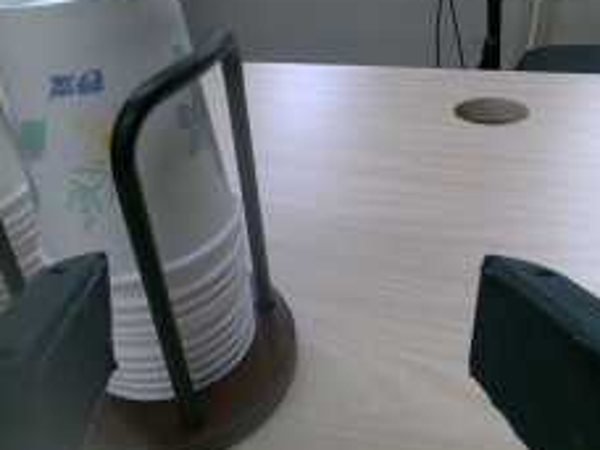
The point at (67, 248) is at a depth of 6.8 inches.
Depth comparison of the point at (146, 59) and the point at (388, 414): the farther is the point at (388, 414).
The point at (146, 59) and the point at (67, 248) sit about 2.5 inches from each other.
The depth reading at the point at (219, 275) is 7.6 inches.
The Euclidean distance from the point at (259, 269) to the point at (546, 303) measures 6.1 inches.
